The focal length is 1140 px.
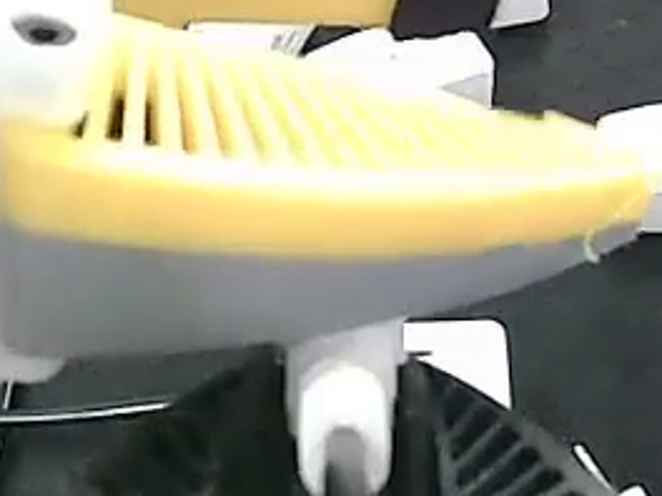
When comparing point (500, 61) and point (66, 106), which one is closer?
point (66, 106)

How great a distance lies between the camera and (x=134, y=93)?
0.092m

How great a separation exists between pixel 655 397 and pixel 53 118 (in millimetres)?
196

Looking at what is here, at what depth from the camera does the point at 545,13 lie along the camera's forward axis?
12.81 inches

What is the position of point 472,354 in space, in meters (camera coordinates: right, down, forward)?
(0.031, 0.023, 0.251)

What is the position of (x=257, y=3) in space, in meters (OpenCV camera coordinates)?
(-0.009, -0.031, 0.143)

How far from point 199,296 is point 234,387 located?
0.026 metres

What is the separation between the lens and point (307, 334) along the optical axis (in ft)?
0.327

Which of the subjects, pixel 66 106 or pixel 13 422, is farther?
pixel 13 422

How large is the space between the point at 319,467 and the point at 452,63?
0.713ft

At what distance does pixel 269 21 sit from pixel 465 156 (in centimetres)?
5.5

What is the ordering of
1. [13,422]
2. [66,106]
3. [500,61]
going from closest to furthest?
1. [66,106]
2. [13,422]
3. [500,61]

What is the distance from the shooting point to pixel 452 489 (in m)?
0.100

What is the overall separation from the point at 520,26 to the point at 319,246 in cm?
24.9

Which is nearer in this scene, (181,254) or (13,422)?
(181,254)

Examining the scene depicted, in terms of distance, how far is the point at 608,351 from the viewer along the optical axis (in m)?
0.262

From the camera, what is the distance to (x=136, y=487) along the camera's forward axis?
0.102 meters

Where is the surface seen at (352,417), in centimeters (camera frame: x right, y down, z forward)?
(0.2, 1.6, 10.8)

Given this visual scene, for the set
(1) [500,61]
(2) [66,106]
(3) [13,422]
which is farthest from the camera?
(1) [500,61]

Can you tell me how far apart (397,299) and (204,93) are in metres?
0.024

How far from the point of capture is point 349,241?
0.092 m

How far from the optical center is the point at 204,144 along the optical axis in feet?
0.295

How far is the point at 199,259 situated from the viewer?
90 mm
